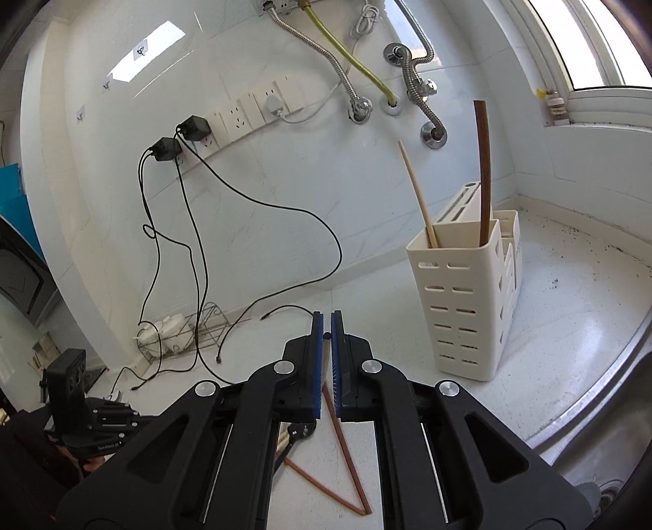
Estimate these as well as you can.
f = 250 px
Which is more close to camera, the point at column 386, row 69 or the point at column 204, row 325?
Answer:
The point at column 386, row 69
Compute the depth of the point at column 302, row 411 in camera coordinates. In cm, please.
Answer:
7 centimeters
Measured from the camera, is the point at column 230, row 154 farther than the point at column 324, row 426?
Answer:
Yep
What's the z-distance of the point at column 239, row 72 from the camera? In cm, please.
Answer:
42 centimeters
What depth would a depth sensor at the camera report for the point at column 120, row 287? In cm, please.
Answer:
59 centimeters
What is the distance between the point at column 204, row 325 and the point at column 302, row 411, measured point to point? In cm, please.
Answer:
68 centimeters
